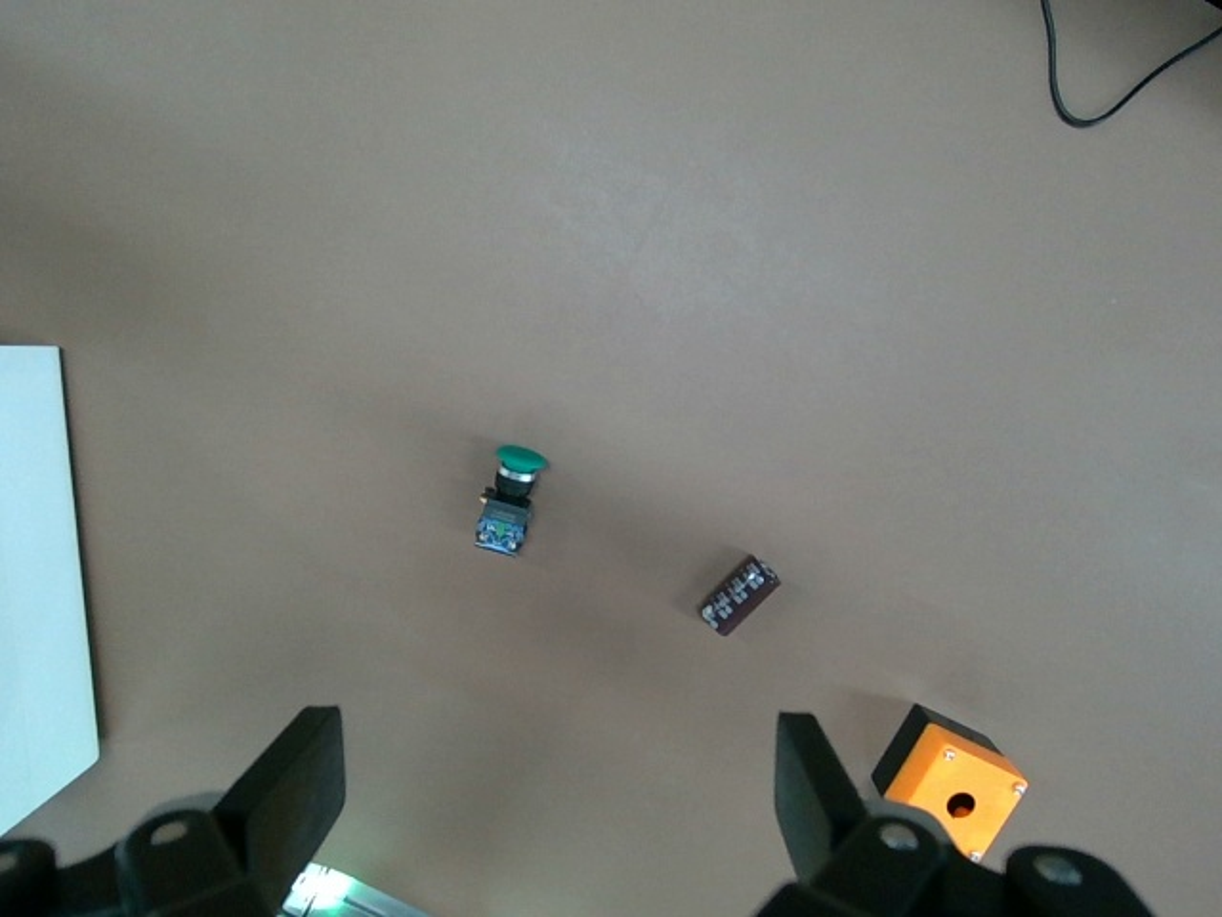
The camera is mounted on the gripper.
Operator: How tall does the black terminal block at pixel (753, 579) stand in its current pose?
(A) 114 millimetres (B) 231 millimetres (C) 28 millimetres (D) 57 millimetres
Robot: C
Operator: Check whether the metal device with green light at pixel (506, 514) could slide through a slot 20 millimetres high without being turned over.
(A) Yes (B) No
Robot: B
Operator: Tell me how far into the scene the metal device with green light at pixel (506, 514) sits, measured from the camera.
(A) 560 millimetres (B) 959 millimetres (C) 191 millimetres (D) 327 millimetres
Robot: A
